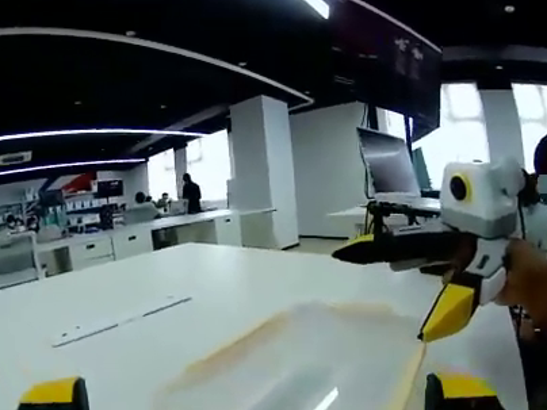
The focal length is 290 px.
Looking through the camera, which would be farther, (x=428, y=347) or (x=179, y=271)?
(x=179, y=271)

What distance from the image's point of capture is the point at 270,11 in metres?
2.48

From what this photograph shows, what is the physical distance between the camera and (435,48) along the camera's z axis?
2.965ft

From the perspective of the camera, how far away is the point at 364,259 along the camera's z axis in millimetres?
282

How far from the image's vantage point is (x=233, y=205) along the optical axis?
16.534ft

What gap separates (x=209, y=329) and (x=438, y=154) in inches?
183.11

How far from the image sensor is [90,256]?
6.350 feet

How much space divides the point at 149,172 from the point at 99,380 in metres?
6.08

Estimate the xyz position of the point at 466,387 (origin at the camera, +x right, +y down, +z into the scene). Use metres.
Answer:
(0.067, 0.057, 0.065)

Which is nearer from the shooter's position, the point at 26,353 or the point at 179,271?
the point at 26,353

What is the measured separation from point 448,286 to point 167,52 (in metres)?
3.54

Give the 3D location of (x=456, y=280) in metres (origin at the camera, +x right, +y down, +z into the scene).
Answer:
(0.129, 0.047, 0.164)

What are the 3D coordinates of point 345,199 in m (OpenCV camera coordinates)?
(1.261, -0.115, 4.891)

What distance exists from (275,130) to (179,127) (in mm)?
2155

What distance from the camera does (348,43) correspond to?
0.73 meters

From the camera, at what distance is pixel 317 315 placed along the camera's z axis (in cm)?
26.5

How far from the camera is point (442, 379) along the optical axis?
0.251 ft

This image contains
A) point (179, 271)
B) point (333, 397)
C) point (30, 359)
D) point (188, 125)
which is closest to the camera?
point (333, 397)

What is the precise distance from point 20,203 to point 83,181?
1.62m

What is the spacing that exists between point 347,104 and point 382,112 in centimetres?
67.0

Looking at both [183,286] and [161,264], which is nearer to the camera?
[183,286]

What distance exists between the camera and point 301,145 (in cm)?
536.8

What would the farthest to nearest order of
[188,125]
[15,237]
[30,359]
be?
[188,125] > [15,237] > [30,359]
